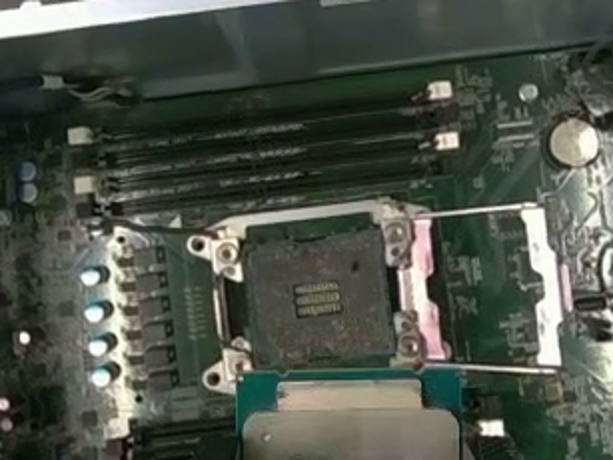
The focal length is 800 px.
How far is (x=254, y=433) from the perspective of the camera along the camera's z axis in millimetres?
160

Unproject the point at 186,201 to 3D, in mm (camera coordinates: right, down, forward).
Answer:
(-50, -12, 333)

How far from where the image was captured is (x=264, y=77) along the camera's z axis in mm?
324

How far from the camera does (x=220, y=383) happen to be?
0.333 m

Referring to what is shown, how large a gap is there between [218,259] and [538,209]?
134mm

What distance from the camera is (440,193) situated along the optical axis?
33.2cm

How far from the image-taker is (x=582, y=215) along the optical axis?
331 mm

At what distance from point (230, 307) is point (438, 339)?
0.280ft

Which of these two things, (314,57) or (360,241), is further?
(360,241)

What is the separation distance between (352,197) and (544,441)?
0.416 feet

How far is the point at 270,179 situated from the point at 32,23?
6.21 inches

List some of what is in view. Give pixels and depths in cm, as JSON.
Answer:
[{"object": "cpu cover", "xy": [492, 279], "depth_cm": 33.2}]

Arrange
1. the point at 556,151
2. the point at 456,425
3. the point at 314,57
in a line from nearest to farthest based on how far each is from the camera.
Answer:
the point at 456,425 → the point at 314,57 → the point at 556,151

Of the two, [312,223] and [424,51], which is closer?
[424,51]

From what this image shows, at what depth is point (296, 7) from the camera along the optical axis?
22.7cm

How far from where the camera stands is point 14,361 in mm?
335

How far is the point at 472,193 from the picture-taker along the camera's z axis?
1.090ft

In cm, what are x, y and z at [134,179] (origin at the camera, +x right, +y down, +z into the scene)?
(-7.2, -2.2, 33.2)
